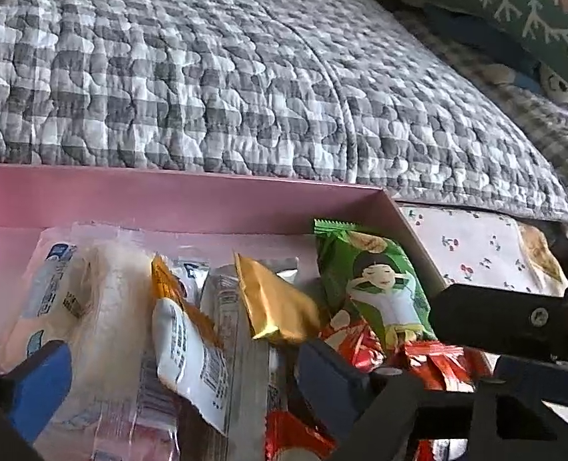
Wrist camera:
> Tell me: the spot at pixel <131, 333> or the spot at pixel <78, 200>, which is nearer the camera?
The spot at pixel <131, 333>.
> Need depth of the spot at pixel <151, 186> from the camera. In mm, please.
About 263 mm.
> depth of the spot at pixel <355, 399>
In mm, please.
About 107 mm.
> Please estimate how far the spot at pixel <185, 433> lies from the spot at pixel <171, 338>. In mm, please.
About 46 mm.
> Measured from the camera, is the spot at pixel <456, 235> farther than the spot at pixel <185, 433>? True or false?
True.
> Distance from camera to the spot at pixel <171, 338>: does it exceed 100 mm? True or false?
True.
